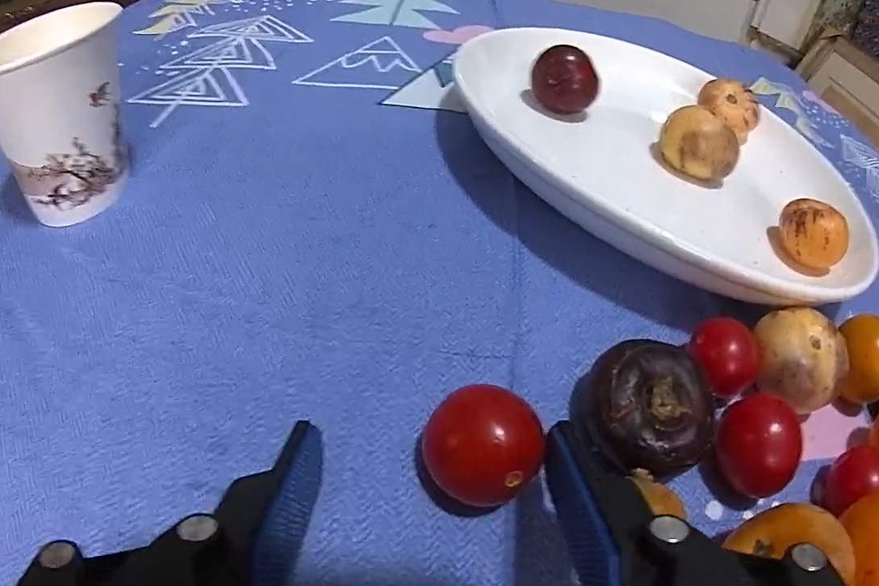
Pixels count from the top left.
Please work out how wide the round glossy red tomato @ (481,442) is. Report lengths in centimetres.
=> Approximately 2.9 centimetres.
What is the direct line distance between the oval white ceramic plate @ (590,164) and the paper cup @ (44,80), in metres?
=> Approximately 0.244 metres.
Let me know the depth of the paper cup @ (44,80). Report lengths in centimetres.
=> Approximately 12.5 centimetres.
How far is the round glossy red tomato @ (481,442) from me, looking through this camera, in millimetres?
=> Approximately 110 millimetres.
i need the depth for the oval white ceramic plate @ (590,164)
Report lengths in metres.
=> Approximately 0.233 metres.
